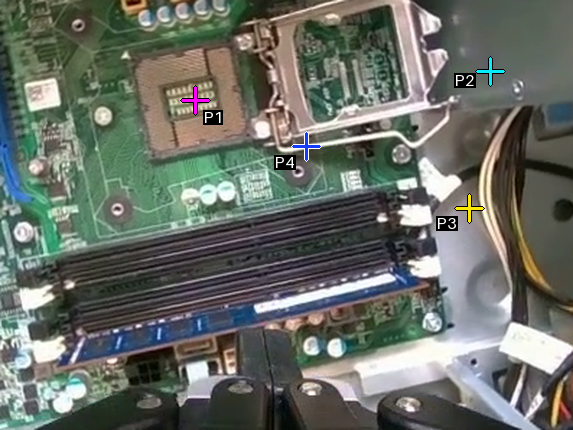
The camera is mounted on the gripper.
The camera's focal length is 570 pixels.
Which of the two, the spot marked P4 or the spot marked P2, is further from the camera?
I think the spot marked P4.
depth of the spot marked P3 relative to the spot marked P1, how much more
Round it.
The gap is 3 centimeters.
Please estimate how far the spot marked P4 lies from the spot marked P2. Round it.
About 7 centimeters, straight-line.
